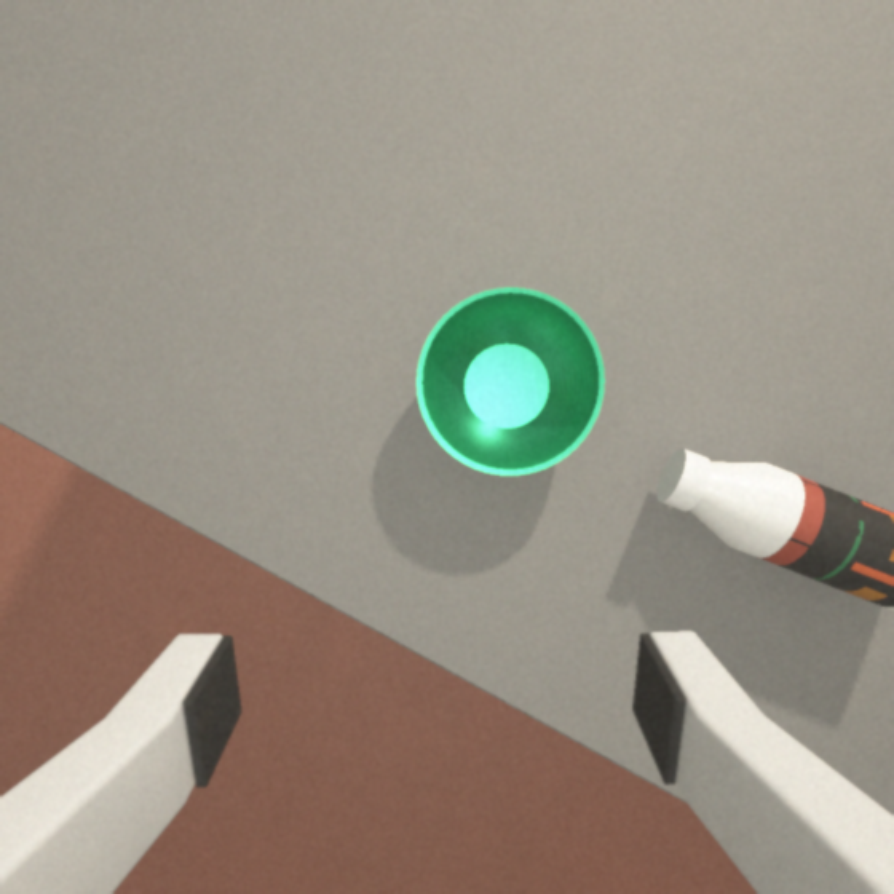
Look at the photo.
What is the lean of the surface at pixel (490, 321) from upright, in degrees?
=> ~44°
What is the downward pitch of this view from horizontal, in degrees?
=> ~87°
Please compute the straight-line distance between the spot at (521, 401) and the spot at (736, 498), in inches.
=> ~4.7 inches
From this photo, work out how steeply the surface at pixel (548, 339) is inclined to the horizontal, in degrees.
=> ~43°
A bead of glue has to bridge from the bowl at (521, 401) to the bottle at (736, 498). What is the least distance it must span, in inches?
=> ~1.9 inches
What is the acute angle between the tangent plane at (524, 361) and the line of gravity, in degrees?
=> ~90°
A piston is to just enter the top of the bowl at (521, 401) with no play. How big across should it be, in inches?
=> ~3.5 inches
